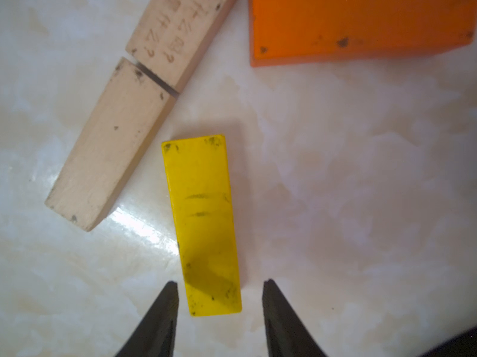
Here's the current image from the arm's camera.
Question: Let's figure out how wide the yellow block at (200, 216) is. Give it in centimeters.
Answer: Probably around 2.7 centimetres.

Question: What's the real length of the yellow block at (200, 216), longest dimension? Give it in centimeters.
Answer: I'd guess 8.3 centimetres.

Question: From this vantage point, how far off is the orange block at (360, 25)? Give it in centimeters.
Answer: The camera is 8.2 centimetres from the orange block at (360, 25).

